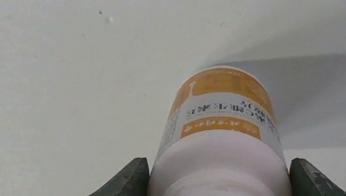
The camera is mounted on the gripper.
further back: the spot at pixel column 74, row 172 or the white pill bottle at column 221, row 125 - the spot at pixel column 74, row 172
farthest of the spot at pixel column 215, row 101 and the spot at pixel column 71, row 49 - the spot at pixel column 71, row 49
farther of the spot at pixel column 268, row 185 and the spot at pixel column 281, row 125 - the spot at pixel column 281, row 125
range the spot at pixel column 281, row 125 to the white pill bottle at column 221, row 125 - 8 centimetres
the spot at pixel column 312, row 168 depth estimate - 12 centimetres
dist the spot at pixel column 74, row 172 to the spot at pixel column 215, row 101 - 12 centimetres
